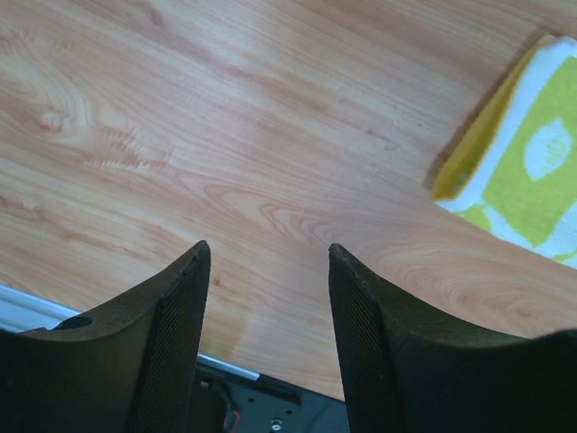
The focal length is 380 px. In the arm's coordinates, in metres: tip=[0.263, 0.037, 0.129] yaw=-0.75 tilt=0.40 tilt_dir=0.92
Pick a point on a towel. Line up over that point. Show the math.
Towel: pixel (509, 178)
Going straight down, the gripper lands at: (278, 152)
Error right in the image ~ 0.158 m
Error up in the image ~ -0.015 m
Image right, in the arm's axes = (cos(yaw), sin(yaw)) = (cos(-0.75), sin(-0.75)) = (0.732, -0.682)
Image up, in the arm's axes = (-sin(yaw), cos(yaw)) = (0.682, 0.732)
Move = error right * image right + error up * image up = 0.158 * (0.732, -0.682) + (-0.015) * (0.682, 0.732) = (0.105, -0.119) m
Goal = tip + move = (0.263, 0.037) + (0.105, -0.119) = (0.368, -0.082) m
Distance to move = sqrt(0.105**2 + (-0.119)**2) = 0.159 m
Lined up already (within 0.02 m)? 0.159 >= 0.02, so no
